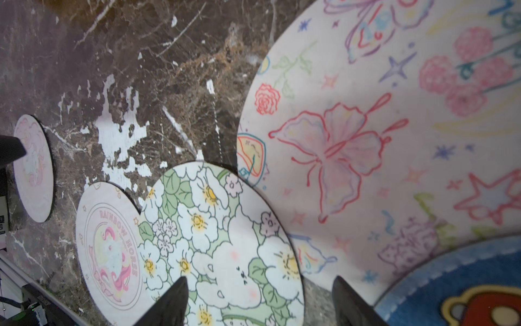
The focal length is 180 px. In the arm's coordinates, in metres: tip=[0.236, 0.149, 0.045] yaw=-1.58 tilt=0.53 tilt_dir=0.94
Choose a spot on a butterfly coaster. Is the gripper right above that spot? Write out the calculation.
Butterfly coaster: at (352, 146)
Going straight down, the gripper lands at: (287, 235)
Offset right in the picture ≈ 0.035 m
Offset up in the picture ≈ 0.057 m
Picture right, in the arm's axes = (cos(yaw), sin(yaw)) = (cos(-1.58), sin(-1.58)) = (-0.009, -1.000)
Picture up, in the arm's axes = (-sin(yaw), cos(yaw)) = (1.000, -0.009)
Move = offset right · picture right + offset up · picture up = 0.035 · (-0.009, -1.000) + 0.057 · (1.000, -0.009) = (0.057, -0.036) m
New position = tip + move = (0.236, 0.149) + (0.057, -0.036) = (0.293, 0.113) m
Length of the move = √(0.057² + (-0.036)²) = 0.067 m
Lined up (within 0.02 m)? 0.067 ≥ 0.02, so no
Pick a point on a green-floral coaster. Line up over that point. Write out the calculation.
Green-floral coaster: at (219, 240)
Going straight down, the gripper lands at: (287, 235)
Offset right in the picture ≈ -0.059 m
Offset up in the picture ≈ -0.020 m
Picture right, in the arm's axes = (cos(yaw), sin(yaw)) = (cos(-1.58), sin(-1.58)) = (-0.009, -1.000)
Picture up, in the arm's axes = (-sin(yaw), cos(yaw)) = (1.000, -0.009)
Move = offset right · picture right + offset up · picture up = -0.059 · (-0.009, -1.000) + (-0.020) · (1.000, -0.009) = (-0.019, 0.059) m
New position = tip + move = (0.236, 0.149) + (-0.019, 0.059) = (0.217, 0.208) m
Length of the move = √((-0.019)² + 0.059²) = 0.062 m
Lined up before the move (within 0.02 m)? 0.062 ≥ 0.02, so no
